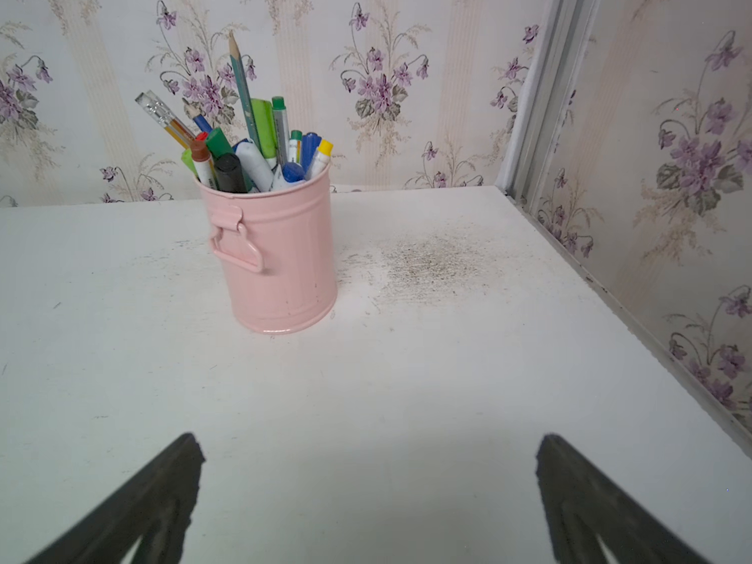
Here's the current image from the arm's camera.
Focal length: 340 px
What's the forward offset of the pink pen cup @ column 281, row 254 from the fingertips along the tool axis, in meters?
Estimated 0.15 meters.
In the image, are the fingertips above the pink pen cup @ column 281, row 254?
No.
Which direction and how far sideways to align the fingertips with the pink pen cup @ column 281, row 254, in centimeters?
6 centimeters to the left, roughly.
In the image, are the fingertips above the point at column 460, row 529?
Yes.
